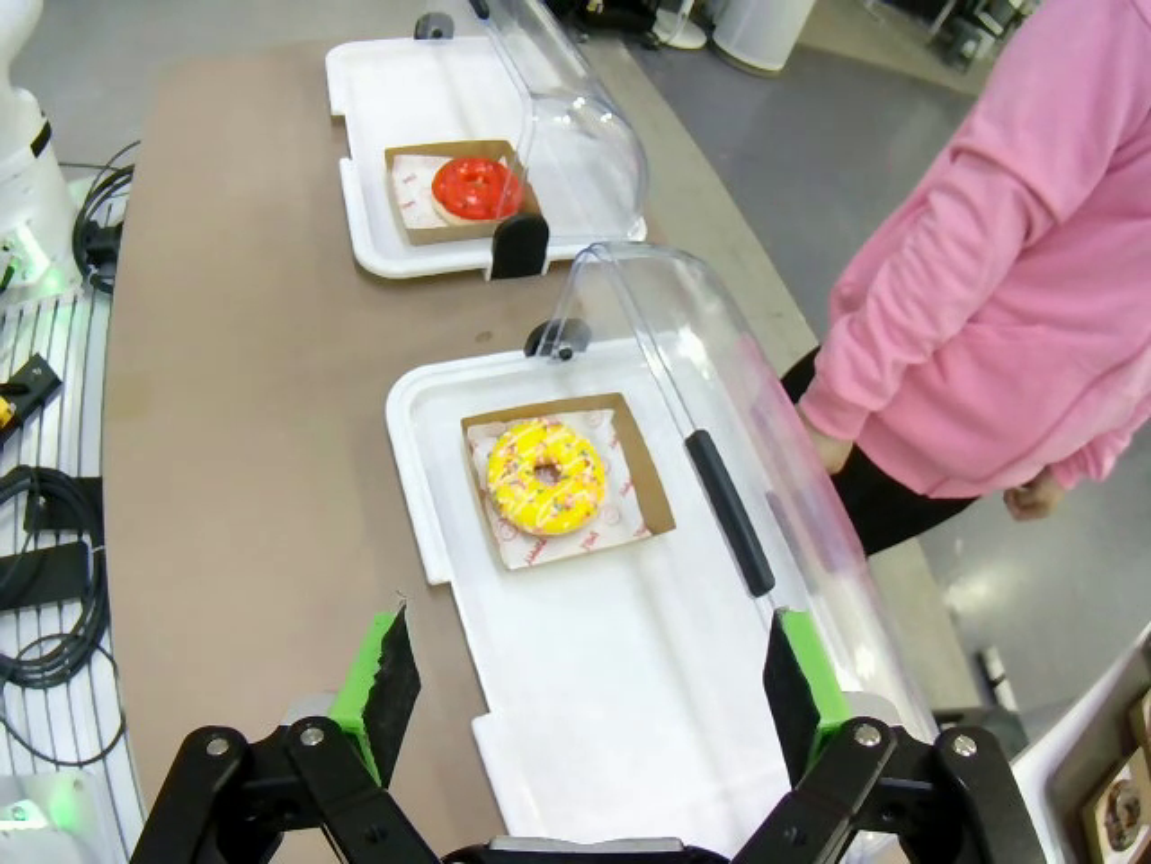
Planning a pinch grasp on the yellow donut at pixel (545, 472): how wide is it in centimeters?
around 9.0 centimeters
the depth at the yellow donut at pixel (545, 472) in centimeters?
around 50.0 centimeters
